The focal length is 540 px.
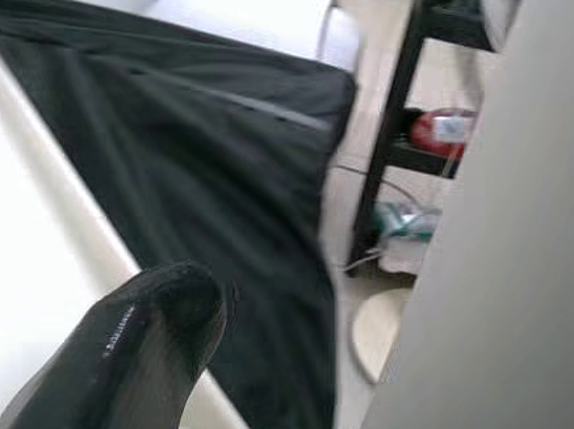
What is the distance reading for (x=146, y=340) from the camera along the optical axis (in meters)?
0.073

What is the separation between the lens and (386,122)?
0.944m

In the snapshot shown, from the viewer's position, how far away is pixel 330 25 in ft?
3.059

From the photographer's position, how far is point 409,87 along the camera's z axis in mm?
899

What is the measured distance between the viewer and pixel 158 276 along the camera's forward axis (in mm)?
88

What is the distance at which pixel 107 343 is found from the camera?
69mm

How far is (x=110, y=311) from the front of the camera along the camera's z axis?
76mm
